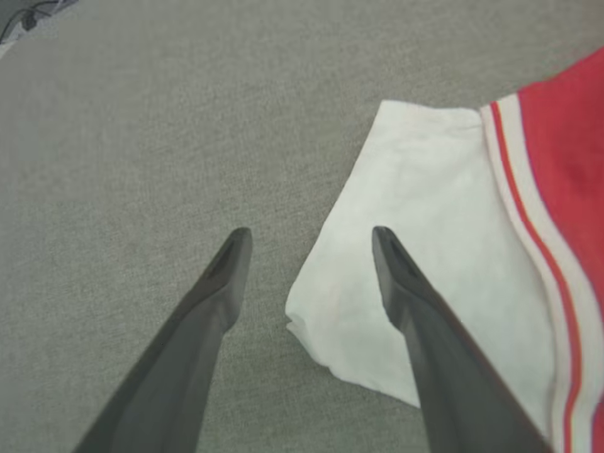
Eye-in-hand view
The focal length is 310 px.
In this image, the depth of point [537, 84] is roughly 14.8 cm.
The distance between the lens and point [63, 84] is 21.1 cm.
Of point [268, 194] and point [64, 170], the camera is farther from point [64, 170].
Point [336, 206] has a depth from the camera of 15.2 cm.
